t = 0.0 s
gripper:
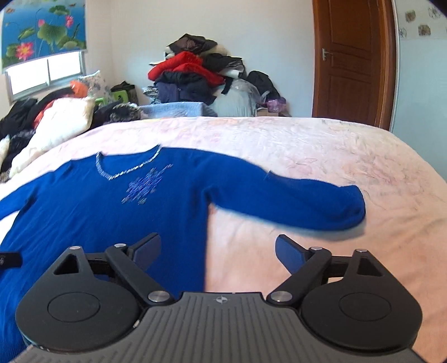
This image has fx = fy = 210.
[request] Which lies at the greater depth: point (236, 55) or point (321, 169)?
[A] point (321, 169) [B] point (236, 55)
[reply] B
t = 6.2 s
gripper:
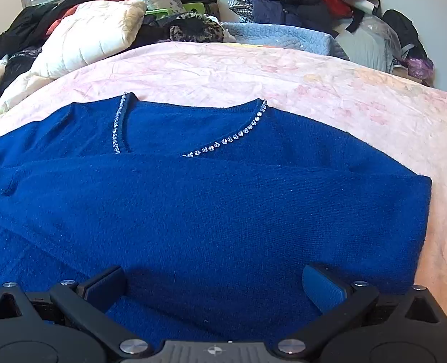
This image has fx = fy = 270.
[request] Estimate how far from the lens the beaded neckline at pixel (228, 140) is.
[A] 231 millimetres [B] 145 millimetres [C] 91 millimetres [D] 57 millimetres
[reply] A
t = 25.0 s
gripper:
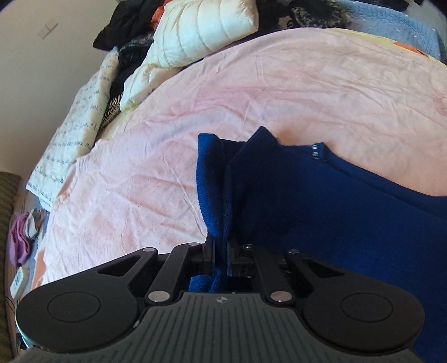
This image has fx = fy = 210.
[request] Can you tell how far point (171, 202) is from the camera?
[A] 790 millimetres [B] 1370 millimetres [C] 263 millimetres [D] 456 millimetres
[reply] C
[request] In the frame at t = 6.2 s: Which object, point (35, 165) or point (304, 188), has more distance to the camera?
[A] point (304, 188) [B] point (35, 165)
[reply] B
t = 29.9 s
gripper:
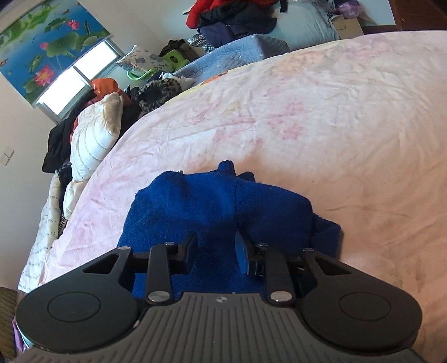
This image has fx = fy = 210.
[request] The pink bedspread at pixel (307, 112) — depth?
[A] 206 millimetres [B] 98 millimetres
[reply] A
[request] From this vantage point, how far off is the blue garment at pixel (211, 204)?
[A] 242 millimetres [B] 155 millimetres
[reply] B
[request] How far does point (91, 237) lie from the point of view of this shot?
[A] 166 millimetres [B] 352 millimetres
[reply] B
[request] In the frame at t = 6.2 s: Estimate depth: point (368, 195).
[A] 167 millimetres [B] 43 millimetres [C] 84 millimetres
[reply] A
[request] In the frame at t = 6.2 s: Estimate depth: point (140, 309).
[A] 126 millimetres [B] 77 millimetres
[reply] A
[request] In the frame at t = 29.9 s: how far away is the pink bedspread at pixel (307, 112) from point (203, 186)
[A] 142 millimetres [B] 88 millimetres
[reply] A
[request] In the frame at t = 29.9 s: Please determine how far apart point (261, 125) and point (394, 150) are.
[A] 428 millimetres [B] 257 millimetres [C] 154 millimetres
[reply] C
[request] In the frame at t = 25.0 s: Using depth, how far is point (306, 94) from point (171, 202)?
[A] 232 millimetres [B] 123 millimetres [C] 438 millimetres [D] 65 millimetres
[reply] A
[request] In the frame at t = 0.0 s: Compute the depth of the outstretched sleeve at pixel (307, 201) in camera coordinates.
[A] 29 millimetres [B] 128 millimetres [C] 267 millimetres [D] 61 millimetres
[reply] C
